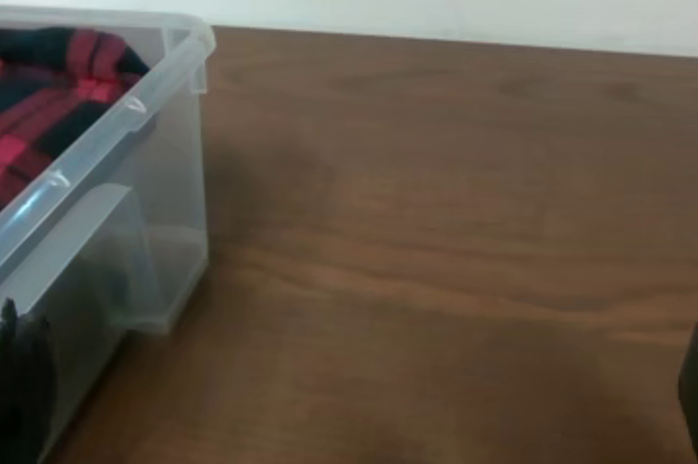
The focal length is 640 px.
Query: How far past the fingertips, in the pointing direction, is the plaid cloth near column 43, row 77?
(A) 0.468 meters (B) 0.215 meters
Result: (B) 0.215 meters
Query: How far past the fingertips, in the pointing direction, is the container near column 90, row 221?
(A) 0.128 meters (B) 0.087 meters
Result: (A) 0.128 meters
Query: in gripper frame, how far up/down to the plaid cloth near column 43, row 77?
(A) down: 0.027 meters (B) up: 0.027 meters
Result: (A) down: 0.027 meters
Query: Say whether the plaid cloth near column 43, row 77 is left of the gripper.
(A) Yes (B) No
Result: (A) Yes
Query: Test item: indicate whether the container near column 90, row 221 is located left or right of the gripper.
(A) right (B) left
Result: (B) left
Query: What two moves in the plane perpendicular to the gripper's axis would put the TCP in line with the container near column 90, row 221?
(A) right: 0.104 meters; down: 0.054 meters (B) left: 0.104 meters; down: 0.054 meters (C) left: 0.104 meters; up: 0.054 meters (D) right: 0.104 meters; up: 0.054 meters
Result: (B) left: 0.104 meters; down: 0.054 meters
